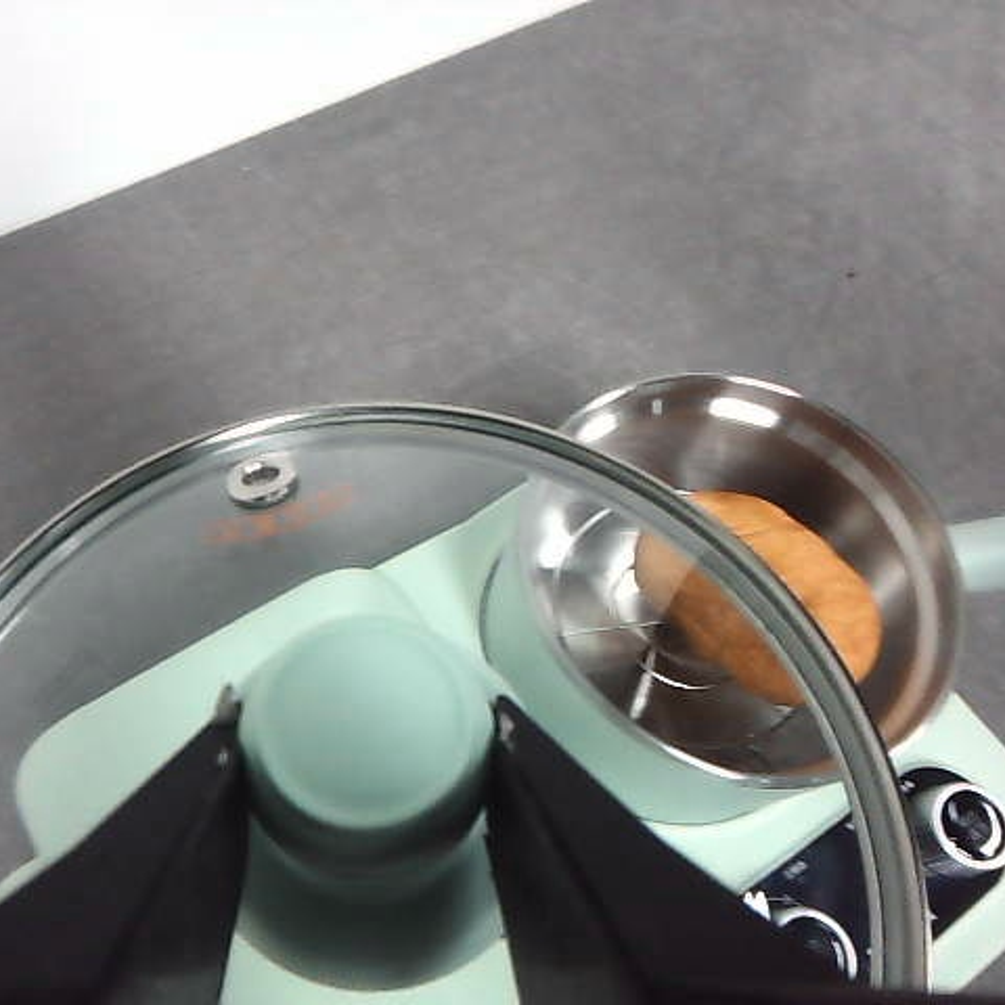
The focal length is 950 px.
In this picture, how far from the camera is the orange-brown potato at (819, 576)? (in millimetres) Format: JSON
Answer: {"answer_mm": 336}
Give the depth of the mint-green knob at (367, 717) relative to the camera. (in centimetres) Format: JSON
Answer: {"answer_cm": 10.9}
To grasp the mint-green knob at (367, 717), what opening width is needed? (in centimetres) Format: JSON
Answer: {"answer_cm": 2.7}
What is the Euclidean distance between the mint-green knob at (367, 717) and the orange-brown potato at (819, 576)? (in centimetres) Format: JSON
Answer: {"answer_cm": 27.7}
